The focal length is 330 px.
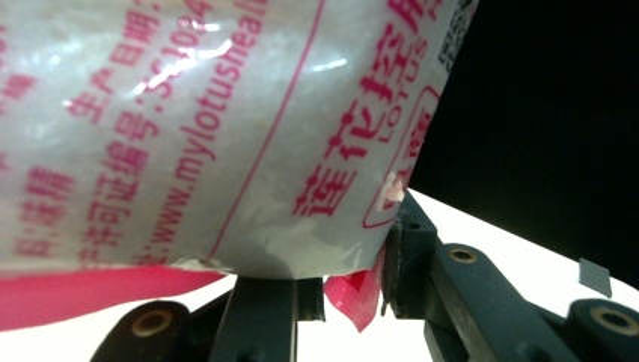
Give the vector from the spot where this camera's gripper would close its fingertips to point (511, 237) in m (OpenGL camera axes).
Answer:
(0.163, -0.043, -0.179)

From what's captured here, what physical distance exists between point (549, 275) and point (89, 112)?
0.307 meters

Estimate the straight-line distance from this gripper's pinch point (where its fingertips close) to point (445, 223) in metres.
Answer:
0.205

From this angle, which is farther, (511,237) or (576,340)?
(511,237)

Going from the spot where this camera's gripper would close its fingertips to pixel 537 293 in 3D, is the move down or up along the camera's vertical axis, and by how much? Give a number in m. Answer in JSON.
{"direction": "down", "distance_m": 0.072}

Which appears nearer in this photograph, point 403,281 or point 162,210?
point 162,210

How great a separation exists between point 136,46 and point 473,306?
2.80 inches

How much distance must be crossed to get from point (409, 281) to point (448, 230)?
8.67 inches

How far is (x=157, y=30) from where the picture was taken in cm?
4.6

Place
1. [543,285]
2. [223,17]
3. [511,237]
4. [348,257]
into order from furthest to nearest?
1. [511,237]
2. [543,285]
3. [348,257]
4. [223,17]

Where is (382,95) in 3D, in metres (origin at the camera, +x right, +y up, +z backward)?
(0.011, 0.015, -0.056)

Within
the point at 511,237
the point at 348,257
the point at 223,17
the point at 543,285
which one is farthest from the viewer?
the point at 511,237

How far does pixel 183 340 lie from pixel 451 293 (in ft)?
0.176

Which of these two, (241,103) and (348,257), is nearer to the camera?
(241,103)

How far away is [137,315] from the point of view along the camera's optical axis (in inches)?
2.49

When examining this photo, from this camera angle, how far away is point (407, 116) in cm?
6.2

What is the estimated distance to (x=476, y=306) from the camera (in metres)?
0.061

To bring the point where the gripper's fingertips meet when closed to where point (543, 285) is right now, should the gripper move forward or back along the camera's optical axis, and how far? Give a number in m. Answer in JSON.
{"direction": "forward", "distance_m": 0.125}

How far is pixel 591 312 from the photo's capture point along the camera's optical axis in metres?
0.063

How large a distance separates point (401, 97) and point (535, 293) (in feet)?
0.785

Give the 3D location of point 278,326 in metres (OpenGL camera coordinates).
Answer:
(-0.007, -0.025, -0.057)

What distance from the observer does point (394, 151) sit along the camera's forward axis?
0.215ft

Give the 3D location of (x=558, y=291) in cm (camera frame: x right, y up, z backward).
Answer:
(17.4, -8.0, -23.6)

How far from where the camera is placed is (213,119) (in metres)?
0.049

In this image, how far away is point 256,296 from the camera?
0.064 metres

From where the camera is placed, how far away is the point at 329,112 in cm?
5.3
